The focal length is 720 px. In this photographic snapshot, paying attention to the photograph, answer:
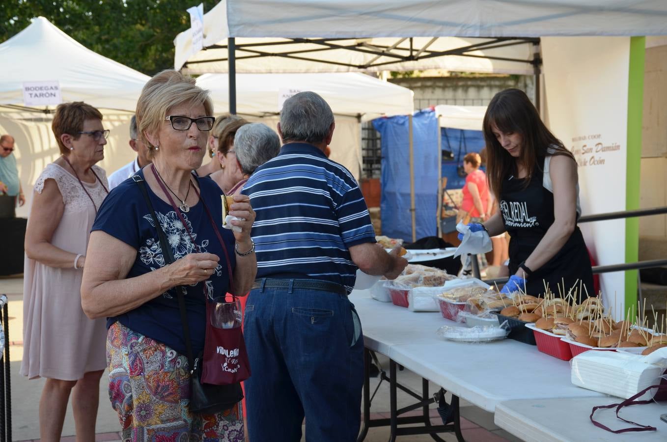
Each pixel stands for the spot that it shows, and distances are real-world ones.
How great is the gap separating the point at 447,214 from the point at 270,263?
32.4ft

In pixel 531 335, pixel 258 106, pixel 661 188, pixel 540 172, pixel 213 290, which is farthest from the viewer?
pixel 258 106

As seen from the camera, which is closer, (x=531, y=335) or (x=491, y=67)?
(x=531, y=335)

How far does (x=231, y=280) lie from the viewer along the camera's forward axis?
2.23 metres

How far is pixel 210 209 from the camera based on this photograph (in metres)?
2.25

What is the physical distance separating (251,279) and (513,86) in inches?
595

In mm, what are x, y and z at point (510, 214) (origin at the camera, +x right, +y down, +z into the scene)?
(878, -33, 3582)

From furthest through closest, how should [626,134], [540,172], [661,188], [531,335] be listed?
[661,188] > [626,134] > [540,172] > [531,335]

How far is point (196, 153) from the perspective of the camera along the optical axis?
2.13 m

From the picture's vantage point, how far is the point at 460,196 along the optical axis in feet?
42.3

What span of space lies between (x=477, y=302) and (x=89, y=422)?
6.48 feet

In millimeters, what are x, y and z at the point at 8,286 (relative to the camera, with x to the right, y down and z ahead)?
(-4608, 923, 10242)

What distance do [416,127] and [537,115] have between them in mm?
10219

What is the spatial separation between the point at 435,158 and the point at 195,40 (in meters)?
8.86

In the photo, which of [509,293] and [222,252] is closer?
[222,252]

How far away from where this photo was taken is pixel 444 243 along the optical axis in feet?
19.5

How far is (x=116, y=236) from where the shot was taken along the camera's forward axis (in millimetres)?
1990

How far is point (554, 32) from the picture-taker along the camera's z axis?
14.4 feet

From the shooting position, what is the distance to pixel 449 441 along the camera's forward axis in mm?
4273

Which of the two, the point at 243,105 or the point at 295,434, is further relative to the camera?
the point at 243,105

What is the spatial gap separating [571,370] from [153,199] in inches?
52.8

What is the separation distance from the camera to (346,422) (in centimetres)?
274

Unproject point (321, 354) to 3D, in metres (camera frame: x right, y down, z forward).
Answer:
(-0.04, 0.50, 2.67)
